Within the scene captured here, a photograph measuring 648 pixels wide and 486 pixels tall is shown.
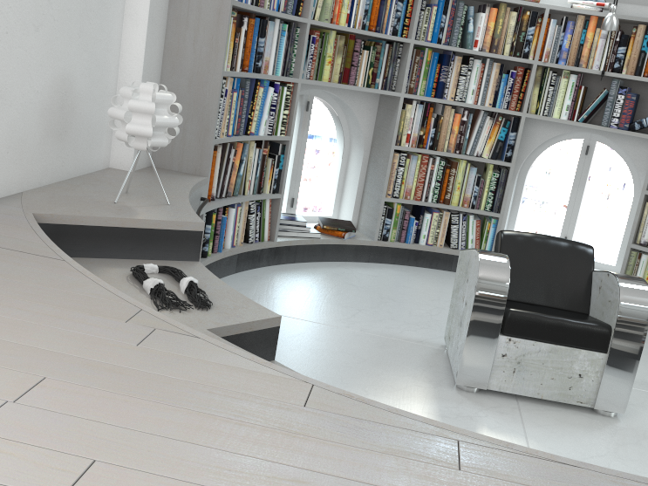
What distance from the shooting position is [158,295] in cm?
278

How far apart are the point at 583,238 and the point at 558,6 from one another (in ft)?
85.2

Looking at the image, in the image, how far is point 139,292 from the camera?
2.79m

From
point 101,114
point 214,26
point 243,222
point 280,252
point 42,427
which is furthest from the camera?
point 280,252

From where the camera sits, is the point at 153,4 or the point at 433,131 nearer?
the point at 153,4

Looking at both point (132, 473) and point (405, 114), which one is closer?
point (132, 473)

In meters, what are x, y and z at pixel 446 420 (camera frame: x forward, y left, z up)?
(3.40, -0.54, -0.78)

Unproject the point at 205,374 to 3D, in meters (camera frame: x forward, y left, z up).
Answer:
(1.80, 0.28, -0.31)

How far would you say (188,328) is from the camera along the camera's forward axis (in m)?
2.06

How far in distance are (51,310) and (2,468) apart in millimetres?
770

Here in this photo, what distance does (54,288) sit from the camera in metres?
2.19

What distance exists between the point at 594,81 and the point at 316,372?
3506 millimetres

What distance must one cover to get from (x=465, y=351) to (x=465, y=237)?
95.1 inches

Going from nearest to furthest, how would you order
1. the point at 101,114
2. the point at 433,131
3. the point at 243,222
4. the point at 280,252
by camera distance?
the point at 101,114 → the point at 243,222 → the point at 280,252 → the point at 433,131

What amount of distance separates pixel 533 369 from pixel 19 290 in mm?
2463

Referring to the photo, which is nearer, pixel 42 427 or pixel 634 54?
pixel 42 427

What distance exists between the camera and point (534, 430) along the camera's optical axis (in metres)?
3.45

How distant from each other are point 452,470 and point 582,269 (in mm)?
2776

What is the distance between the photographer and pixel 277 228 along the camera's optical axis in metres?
5.28

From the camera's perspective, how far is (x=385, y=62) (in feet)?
18.2

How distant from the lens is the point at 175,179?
4110 millimetres

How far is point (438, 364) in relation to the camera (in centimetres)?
404

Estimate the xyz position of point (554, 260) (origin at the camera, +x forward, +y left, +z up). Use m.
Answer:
(4.10, -1.21, -0.09)
